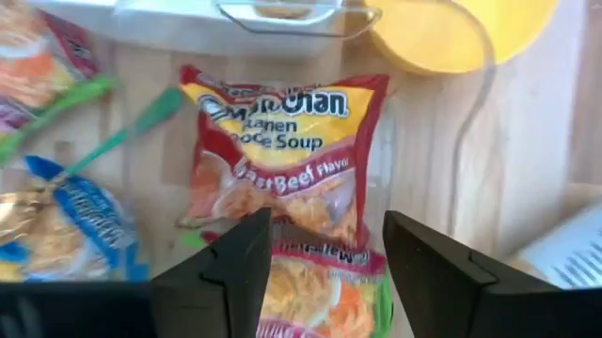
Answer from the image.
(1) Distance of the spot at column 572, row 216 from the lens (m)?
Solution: 0.227
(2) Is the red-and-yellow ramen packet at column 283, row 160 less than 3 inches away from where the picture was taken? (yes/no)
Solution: No
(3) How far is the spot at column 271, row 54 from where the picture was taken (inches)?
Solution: 8.4
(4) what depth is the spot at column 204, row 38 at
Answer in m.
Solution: 0.194
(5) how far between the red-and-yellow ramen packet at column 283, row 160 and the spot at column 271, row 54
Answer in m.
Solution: 0.085
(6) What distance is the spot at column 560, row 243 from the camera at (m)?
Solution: 0.194
